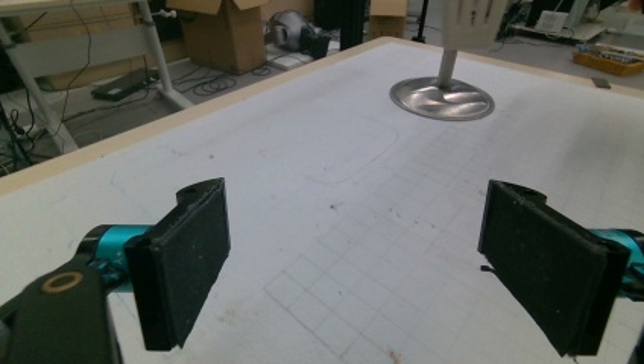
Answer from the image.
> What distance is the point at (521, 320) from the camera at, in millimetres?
215 mm.
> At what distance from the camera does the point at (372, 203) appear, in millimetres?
304 mm.
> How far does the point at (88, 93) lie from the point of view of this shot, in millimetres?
2041 mm.
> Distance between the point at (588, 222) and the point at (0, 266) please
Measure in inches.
18.8 in.
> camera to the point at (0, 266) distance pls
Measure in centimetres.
24.7 cm.
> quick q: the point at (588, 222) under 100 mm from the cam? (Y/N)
N.
